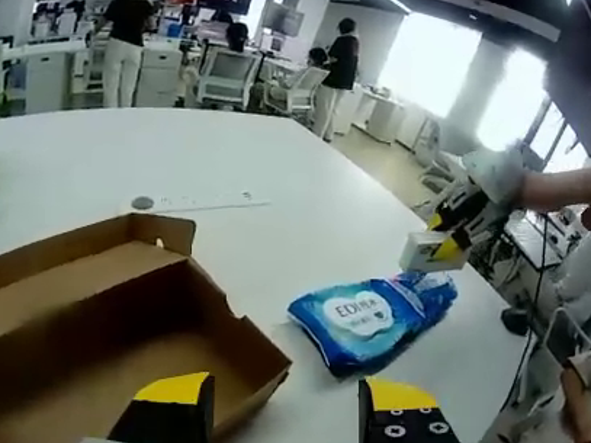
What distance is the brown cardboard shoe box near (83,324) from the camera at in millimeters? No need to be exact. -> The brown cardboard shoe box near (83,324) sits about 227 millimetres away.
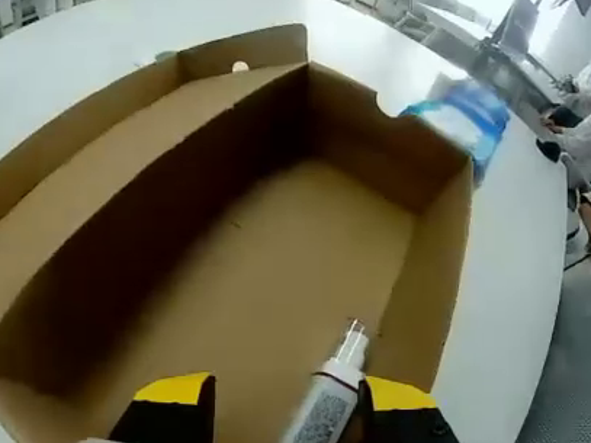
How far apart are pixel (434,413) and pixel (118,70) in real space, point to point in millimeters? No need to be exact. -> The distance is about 462 millimetres.
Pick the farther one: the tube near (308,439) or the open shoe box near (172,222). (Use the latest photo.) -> It's the open shoe box.
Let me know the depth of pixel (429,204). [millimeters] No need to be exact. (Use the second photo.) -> The camera is 255 millimetres from pixel (429,204).
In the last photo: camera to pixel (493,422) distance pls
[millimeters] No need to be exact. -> Maybe 172 millimetres.
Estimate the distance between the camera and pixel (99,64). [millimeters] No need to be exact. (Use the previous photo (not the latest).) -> It's about 2062 millimetres away.
